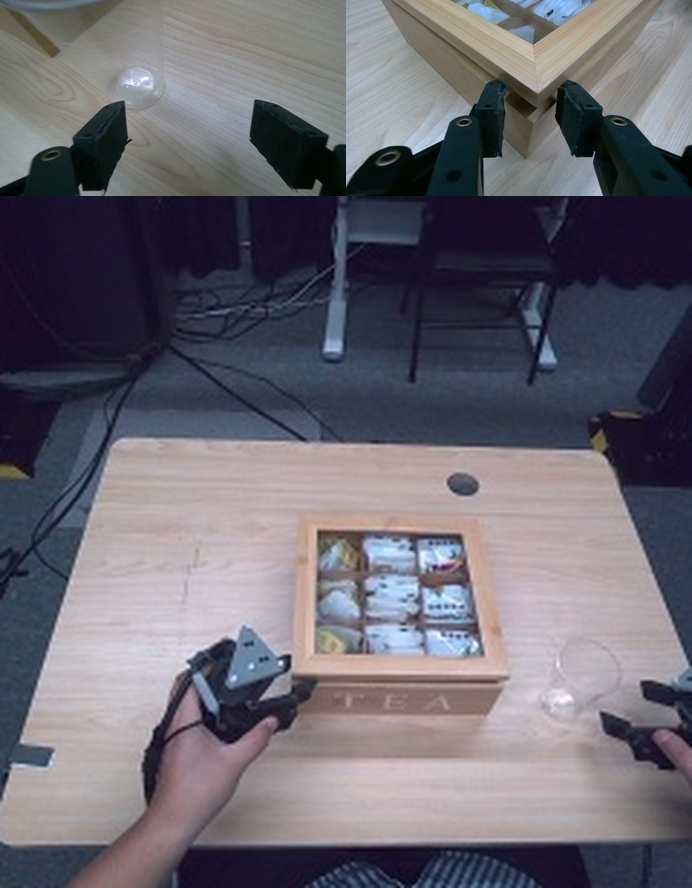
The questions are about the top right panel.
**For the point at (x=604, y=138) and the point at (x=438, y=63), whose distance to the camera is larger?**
The point at (x=438, y=63).

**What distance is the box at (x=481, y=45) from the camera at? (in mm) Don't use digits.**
Ninety-eight millimetres.

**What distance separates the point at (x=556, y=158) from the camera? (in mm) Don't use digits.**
One hundred sixty-one millimetres.

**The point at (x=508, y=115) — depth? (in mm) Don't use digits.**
One hundred eight millimetres.

